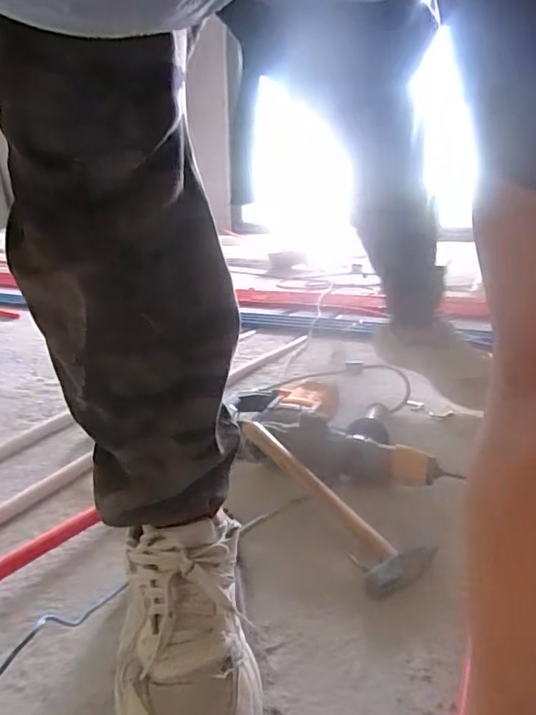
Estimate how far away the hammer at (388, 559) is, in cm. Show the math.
Opposite edges: (239, 422), (432, 559)
Actual size across the view ≈ 30.3 cm
Apparent size = √((432 − 239)² + (559 − 422)²) = 237 px
Focal length ≈ 540 px
Depth = focal length × actual size / apparent size = 540 × 30.3 / 237 = 69.0 cm
